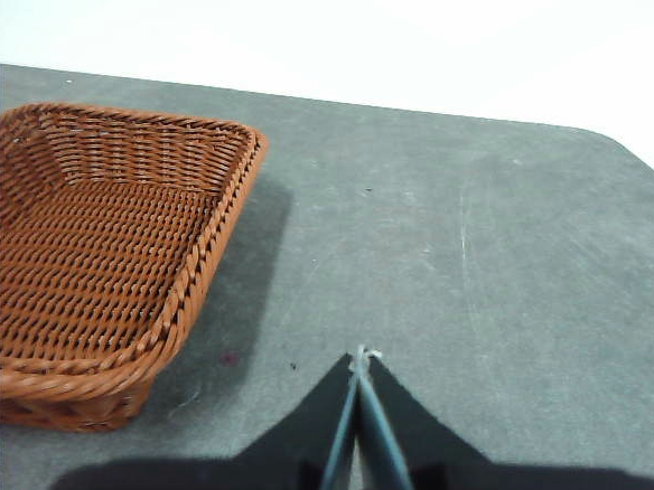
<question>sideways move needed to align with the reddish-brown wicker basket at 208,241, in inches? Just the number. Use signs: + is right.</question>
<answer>-3.2</answer>
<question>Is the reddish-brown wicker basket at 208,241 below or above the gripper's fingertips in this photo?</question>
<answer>above</answer>
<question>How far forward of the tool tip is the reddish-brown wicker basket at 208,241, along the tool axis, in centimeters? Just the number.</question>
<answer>13.8</answer>
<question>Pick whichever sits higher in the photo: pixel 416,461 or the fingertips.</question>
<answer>the fingertips</answer>
